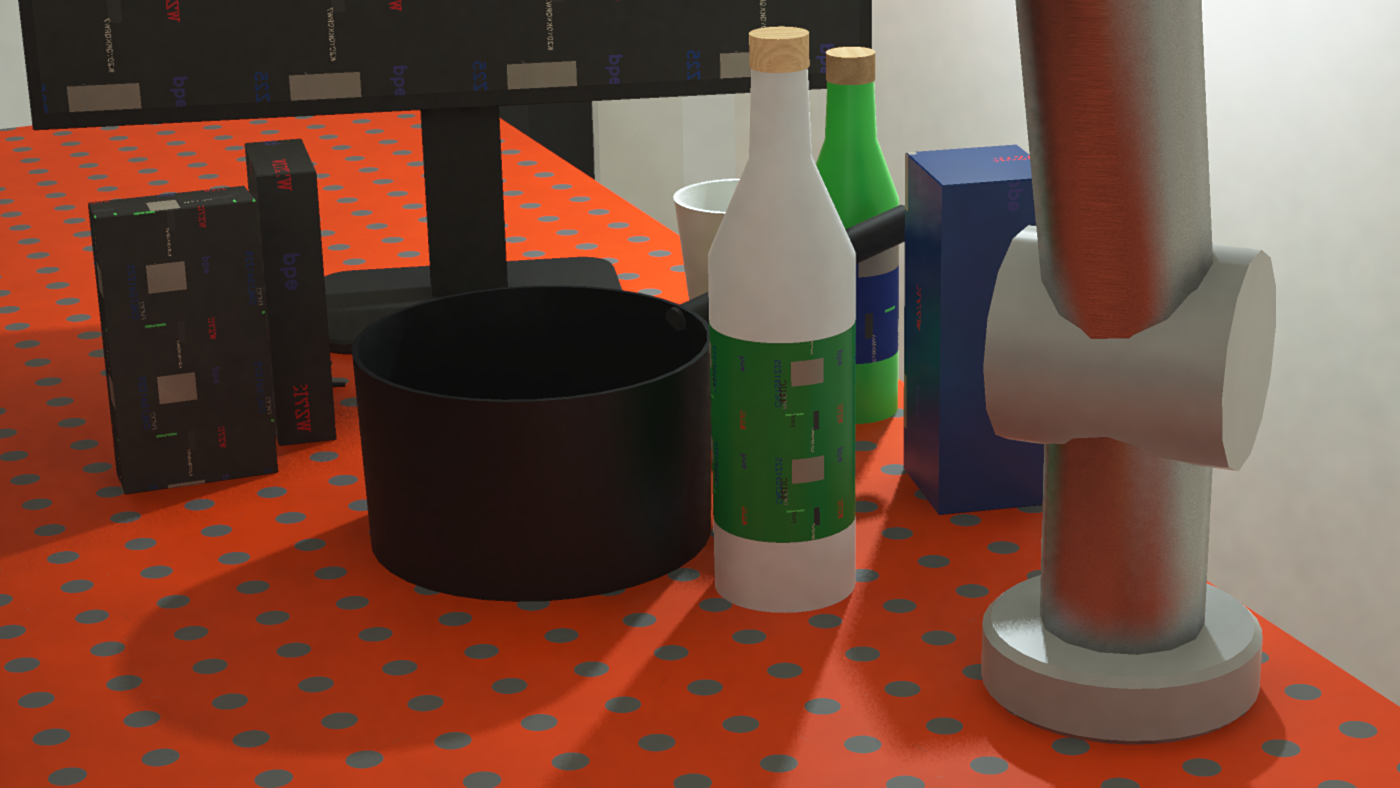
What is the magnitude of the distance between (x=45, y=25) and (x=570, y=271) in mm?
415

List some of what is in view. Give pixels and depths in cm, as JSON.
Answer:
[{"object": "box", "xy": [293, 289], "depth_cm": 155.9}, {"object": "pot", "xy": [548, 459], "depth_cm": 133.4}]

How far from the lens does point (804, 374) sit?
4.263ft

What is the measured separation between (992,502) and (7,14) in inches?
105.48

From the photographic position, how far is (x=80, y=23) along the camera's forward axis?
1731 mm

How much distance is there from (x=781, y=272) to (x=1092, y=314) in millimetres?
193

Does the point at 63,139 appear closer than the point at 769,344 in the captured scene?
No

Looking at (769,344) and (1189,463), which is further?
(769,344)

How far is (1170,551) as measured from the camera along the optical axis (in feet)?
3.917

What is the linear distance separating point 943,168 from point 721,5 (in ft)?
1.326

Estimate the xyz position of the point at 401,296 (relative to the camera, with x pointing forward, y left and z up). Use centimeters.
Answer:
(184.1, 21.5, 7.0)

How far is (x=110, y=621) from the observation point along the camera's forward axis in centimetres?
135.1

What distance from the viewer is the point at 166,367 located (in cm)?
150.2

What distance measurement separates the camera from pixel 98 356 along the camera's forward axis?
176.1 centimetres

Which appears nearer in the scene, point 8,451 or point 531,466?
point 531,466

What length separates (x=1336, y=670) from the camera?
49.84 inches

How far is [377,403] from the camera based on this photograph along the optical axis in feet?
4.480

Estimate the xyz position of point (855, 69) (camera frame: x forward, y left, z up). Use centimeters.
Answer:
(154.3, -9.4, 19.6)
